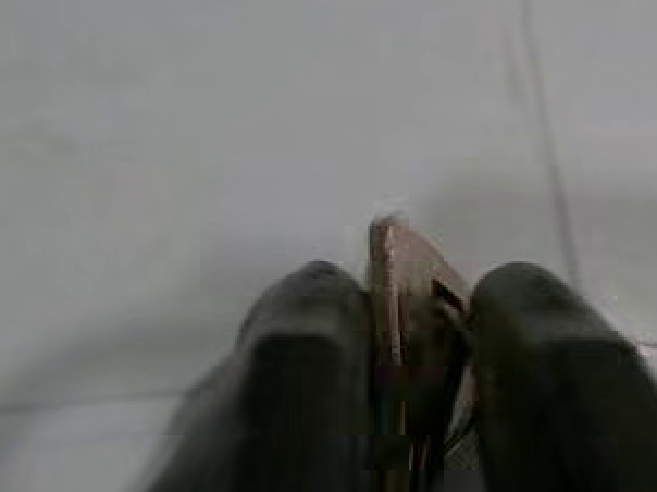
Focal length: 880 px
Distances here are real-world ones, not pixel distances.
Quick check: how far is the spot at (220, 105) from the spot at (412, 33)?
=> 3.5 centimeters
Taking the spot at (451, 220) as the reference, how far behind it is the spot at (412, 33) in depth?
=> 2.1 centimeters
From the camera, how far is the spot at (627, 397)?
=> 6.9 centimeters
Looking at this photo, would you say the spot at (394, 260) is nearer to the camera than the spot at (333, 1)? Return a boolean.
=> True
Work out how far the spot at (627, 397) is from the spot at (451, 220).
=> 5.8 centimeters
